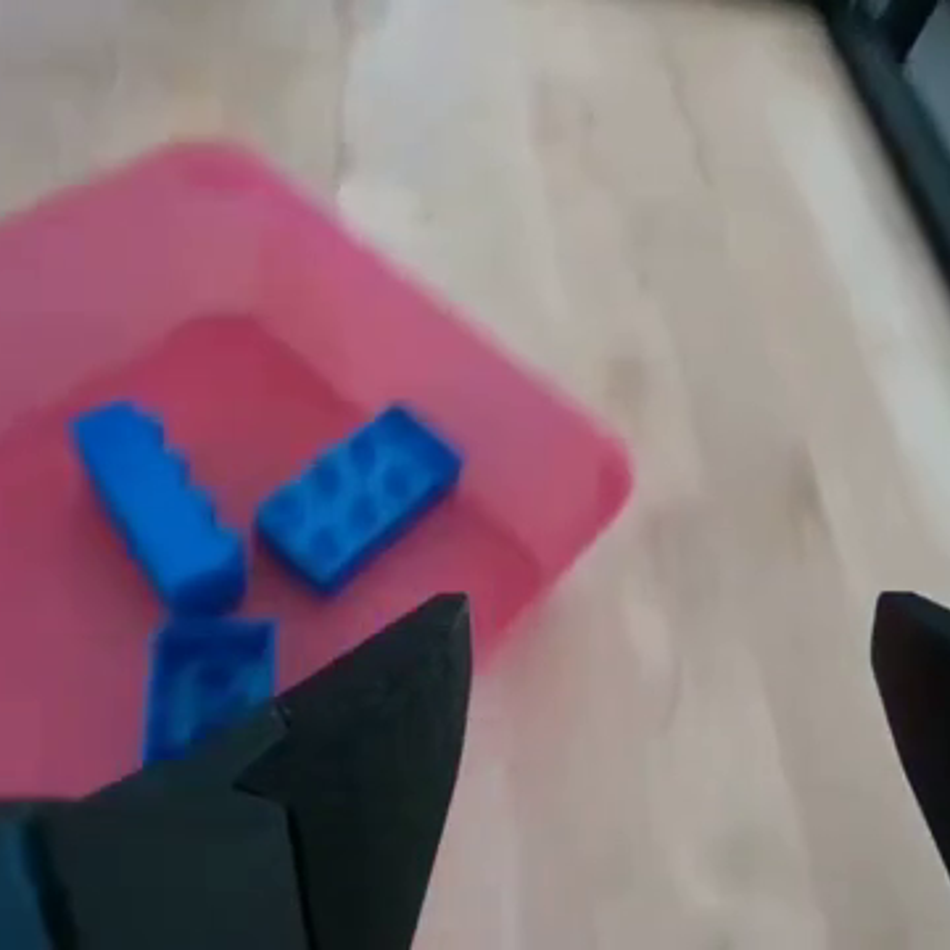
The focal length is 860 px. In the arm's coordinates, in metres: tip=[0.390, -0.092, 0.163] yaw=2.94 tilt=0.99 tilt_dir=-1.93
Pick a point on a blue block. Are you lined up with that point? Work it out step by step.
Blue block: pixel (336, 515)
Going straight down, the gripper lands at: (487, 875)
Error right in the picture ~ -0.058 m
Error up in the picture ~ 0.095 m
Picture right, in the arm's axes = (cos(yaw), sin(yaw)) = (cos(2.94), sin(2.94)) = (-0.980, 0.200)
Picture up, in the arm's axes = (-sin(yaw), cos(yaw)) = (-0.200, -0.980)
Move = error right * picture right + error up * picture up = -0.058 * (-0.980, 0.200) + 0.095 * (-0.200, -0.980) = (0.038, -0.105) m
New position = tip + move = (0.390, -0.092) + (0.038, -0.105) = (0.428, -0.197) m
Distance to move = sqrt(0.038**2 + (-0.105)**2) = 0.112 m
Lined up (within 0.02 m)? 0.112 >= 0.02, so no
